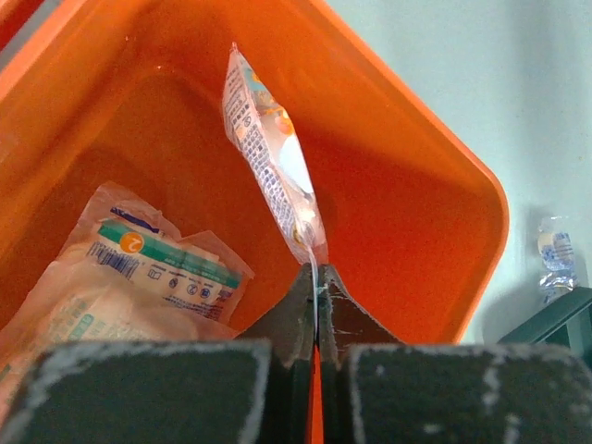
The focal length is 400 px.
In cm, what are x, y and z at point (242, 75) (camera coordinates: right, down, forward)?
(-1.6, -4.4, 12.0)

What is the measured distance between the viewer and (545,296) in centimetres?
36.0

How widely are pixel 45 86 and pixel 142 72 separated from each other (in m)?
0.107

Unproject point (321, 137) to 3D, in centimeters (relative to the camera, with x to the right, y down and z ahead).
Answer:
(1.3, -4.1, 19.5)

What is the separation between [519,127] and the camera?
332 mm

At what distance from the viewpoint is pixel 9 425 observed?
0.032m

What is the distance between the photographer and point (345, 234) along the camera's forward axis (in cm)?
24.8

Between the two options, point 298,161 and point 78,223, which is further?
point 78,223

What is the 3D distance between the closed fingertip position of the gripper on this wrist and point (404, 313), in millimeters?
49

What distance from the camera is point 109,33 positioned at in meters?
0.132

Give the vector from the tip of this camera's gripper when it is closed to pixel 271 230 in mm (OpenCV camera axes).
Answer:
(-23, -14, 92)

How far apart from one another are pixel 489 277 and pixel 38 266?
7.96 inches

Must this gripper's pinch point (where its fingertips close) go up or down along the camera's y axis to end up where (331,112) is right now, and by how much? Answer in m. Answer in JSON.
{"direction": "up", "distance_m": 0.065}

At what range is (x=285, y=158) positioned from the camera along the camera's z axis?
0.119 m

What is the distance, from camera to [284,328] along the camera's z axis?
8.6cm

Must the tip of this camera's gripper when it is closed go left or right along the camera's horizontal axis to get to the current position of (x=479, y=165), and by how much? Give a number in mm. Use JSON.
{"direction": "right", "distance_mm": 60}

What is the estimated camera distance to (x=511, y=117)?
0.328 metres

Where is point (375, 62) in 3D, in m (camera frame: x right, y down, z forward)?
(0.025, -0.050, 0.124)

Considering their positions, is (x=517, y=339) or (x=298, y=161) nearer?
(x=298, y=161)

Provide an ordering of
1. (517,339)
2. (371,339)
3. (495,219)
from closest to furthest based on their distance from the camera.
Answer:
(371,339), (495,219), (517,339)

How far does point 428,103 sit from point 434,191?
0.145 meters

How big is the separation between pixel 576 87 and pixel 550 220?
0.436 feet

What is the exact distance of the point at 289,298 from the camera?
0.349ft

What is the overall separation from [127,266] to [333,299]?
0.430ft

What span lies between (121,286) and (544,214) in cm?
35.3

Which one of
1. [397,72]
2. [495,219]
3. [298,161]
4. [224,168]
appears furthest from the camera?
[397,72]
